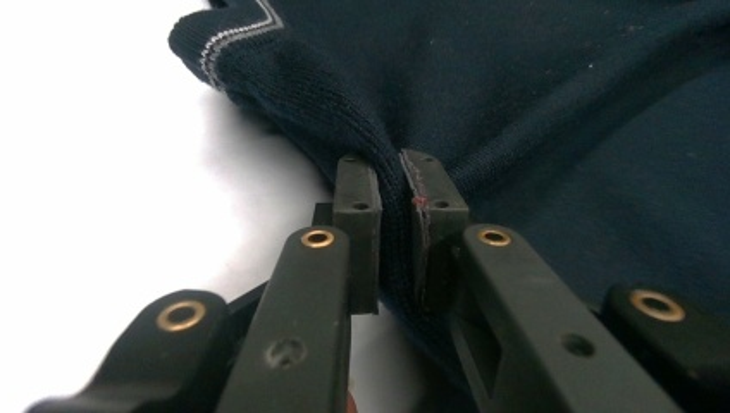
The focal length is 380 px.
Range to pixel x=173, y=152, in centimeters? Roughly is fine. 16 cm
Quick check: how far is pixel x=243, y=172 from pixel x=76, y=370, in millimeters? 89 mm
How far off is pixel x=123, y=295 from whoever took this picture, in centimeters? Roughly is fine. 13 cm
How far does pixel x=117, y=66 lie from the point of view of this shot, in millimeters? 182 mm
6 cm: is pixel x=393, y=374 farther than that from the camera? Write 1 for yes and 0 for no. 1
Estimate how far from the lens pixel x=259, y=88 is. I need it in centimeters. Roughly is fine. 13 cm
